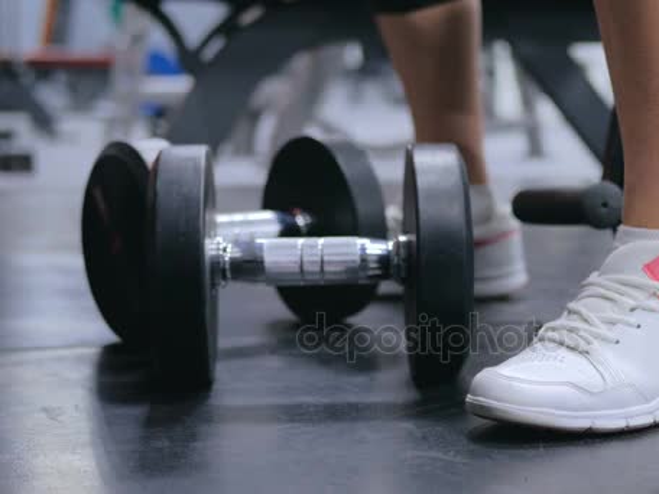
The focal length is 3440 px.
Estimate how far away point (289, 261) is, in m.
2.431
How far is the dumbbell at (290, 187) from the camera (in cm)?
265.4
